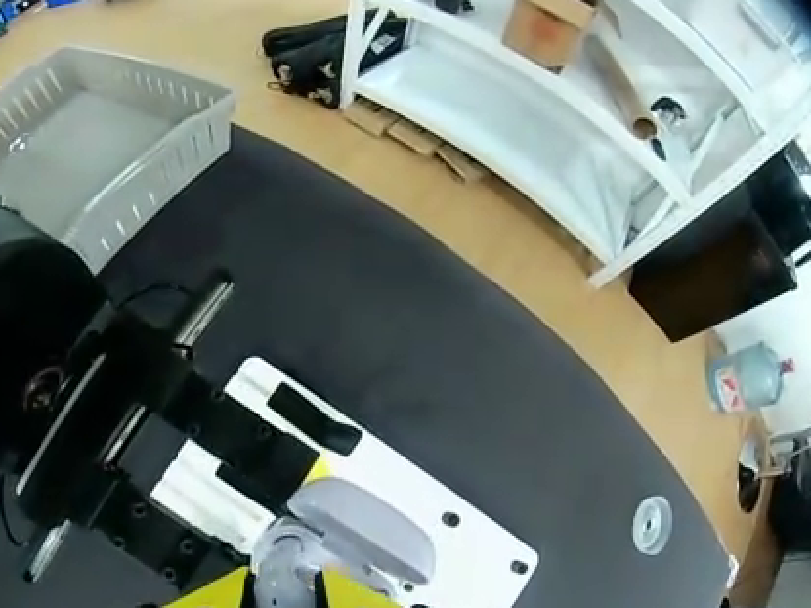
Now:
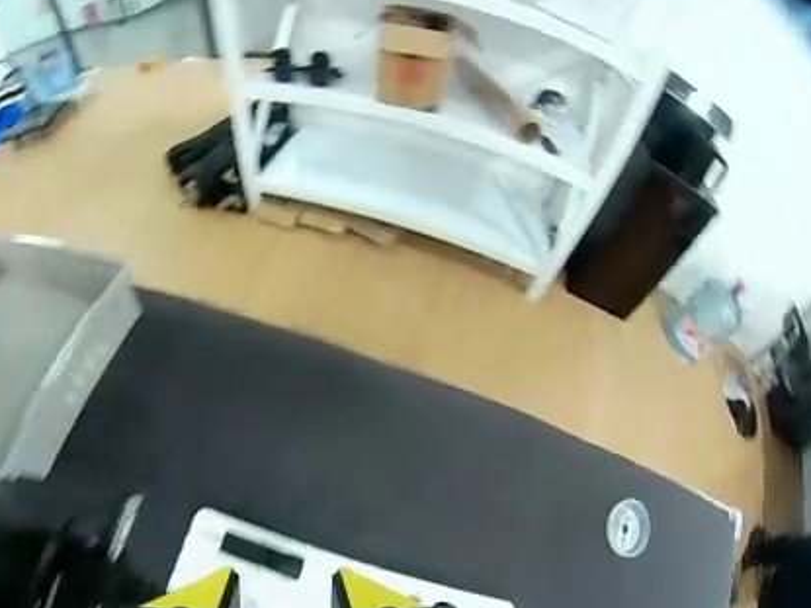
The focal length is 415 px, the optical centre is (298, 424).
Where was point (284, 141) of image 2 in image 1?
[391, 53]
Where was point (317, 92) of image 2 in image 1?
[442, 16]
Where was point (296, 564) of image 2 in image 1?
[351, 437]
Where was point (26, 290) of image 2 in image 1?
[104, 108]
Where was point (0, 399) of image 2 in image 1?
[49, 208]
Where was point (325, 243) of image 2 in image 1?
[409, 160]
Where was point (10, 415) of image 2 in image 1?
[56, 225]
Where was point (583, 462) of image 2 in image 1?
[632, 441]
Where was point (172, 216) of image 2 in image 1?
[257, 93]
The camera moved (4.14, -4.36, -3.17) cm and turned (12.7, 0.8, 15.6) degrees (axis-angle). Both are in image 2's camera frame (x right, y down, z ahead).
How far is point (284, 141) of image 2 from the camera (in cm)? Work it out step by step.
Same point in image 1: (391, 53)
Lens distortion: too large to triangulate
Depth by eye ≈ 145.6 cm
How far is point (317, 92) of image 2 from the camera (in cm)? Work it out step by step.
Same point in image 1: (442, 16)
Lens distortion: too large to triangulate
Depth by eye ≈ 91.3 cm
